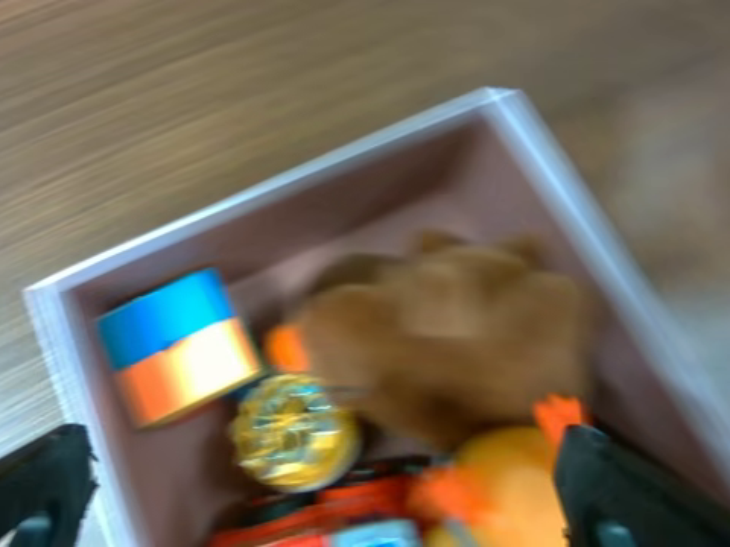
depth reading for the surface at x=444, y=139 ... 214 mm
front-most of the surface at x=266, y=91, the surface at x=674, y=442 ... the surface at x=674, y=442
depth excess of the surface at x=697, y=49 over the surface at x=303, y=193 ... 122 mm
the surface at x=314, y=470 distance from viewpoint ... 200 mm
